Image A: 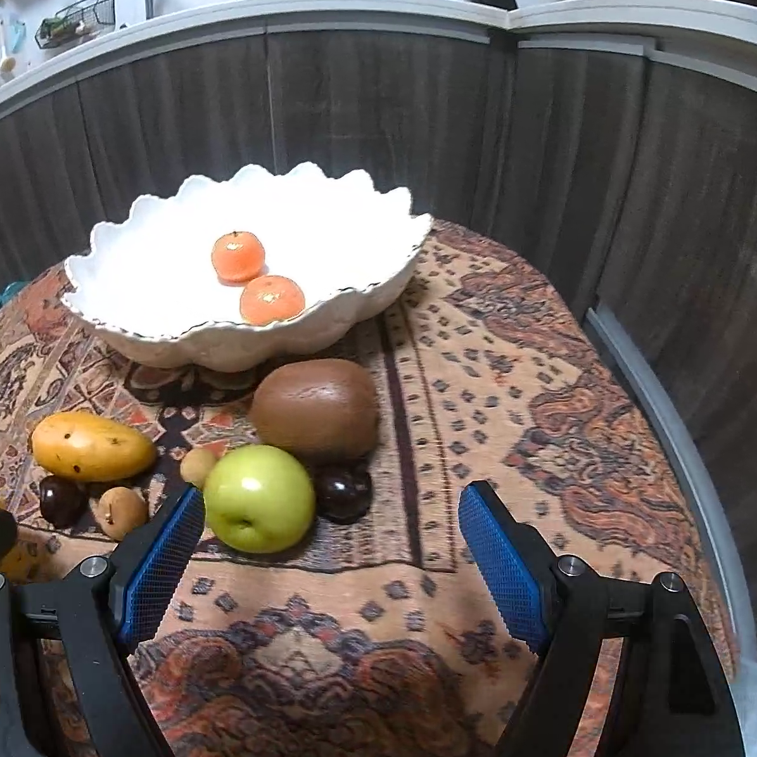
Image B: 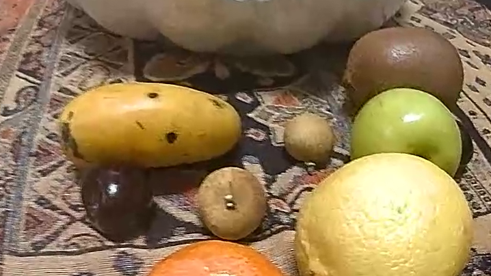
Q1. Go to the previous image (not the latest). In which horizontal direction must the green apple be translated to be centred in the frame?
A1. right

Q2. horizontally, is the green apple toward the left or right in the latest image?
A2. right

